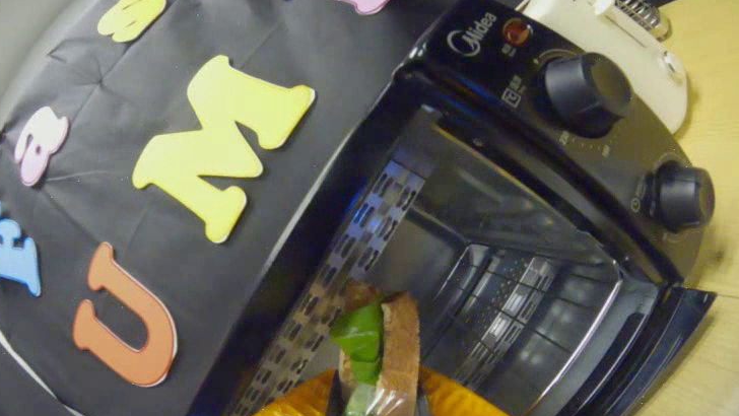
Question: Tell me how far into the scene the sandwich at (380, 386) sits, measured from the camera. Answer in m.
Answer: It's roughly 0.103 meters from the lens.

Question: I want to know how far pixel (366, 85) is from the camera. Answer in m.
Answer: Maybe 0.567 meters.

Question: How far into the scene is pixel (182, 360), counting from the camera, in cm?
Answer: Looks like 47.8 centimeters.

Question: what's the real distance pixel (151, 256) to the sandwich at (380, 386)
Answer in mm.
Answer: They're about 602 millimeters apart.

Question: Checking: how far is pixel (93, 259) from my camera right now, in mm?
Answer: About 505 millimeters.

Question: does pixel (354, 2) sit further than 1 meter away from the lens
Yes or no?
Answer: no

